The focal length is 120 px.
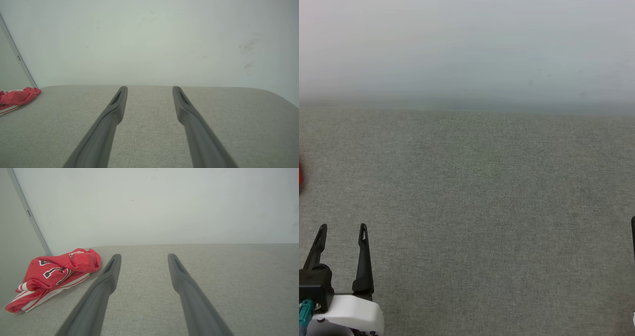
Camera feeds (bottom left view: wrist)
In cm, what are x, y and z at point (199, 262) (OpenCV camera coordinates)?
(14.2, 3.1, 34.0)

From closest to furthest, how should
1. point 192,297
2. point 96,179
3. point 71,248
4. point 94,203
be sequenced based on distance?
point 192,297, point 96,179, point 94,203, point 71,248

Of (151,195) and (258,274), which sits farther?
(151,195)

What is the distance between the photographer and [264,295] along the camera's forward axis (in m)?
0.23

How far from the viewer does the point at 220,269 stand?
0.31m

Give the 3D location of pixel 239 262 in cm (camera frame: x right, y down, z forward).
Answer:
(25.4, 2.8, 33.2)

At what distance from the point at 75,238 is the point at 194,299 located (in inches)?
31.90

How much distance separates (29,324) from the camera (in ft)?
0.71

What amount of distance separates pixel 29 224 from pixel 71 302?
68.8cm

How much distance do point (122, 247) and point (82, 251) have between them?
15.2cm

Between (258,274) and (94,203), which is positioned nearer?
(258,274)

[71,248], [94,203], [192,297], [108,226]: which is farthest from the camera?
[71,248]

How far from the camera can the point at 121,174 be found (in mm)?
529

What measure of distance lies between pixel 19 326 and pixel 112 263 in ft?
0.96

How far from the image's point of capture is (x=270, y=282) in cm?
25.9

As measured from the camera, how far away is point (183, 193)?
1.801 ft

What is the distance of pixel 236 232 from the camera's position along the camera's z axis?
2.033 ft

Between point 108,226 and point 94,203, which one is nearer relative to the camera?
point 94,203

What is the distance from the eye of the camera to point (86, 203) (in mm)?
603

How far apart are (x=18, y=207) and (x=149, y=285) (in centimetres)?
80.7

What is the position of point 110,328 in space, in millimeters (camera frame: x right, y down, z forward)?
(-68, 133, 201)

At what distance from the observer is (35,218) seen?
2.158ft

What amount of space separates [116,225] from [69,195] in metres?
0.28
